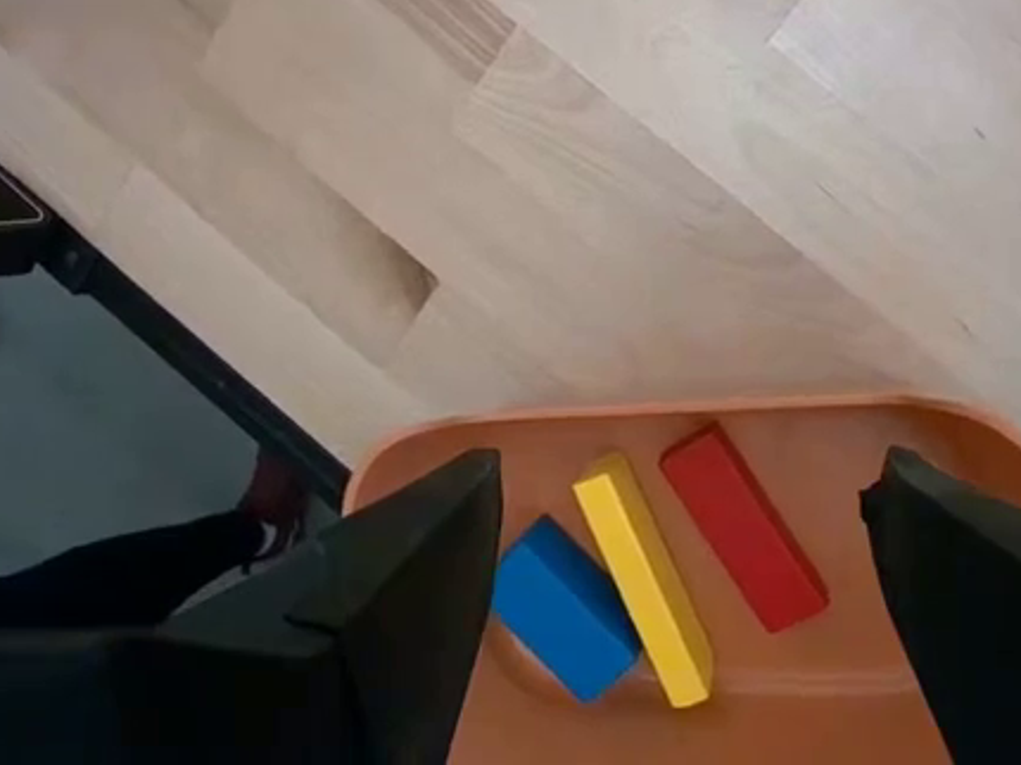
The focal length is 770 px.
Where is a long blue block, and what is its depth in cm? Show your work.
Pixel: (559, 609)
Opposite edges: (509, 550), (626, 672)
Span in pixels = √((626 − 509)² + (672 − 550)²) = 169 px
True span ≈ 6.1 cm
Distance = focal length × true span ÷ span in pixels = 770 × 6.1 ÷ 169 = 27.8 cm
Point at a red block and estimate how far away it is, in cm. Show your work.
Pixel: (713, 481)
Opposite edges: (685, 440), (803, 619)
Span in pixels = √((803 − 685)² + (619 − 440)²) = 214 px
True span ≈ 7.9 cm
Distance = focal length × true span ÷ span in pixels = 770 × 7.9 ÷ 214 = 28.4 cm
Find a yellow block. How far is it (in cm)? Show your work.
Pixel: (611, 502)
Opposite edges: (594, 464), (702, 699)
Span in pixels = √((702 − 594)² + (699 − 464)²) = 259 px
True span ≈ 9.4 cm
Distance = focal length × true span ÷ span in pixels = 770 × 9.4 ÷ 259 = 27.9 cm
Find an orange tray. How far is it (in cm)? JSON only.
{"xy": [817, 702], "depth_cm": 28.8}
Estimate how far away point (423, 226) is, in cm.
29.9
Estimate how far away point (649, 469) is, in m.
0.29
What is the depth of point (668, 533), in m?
0.30
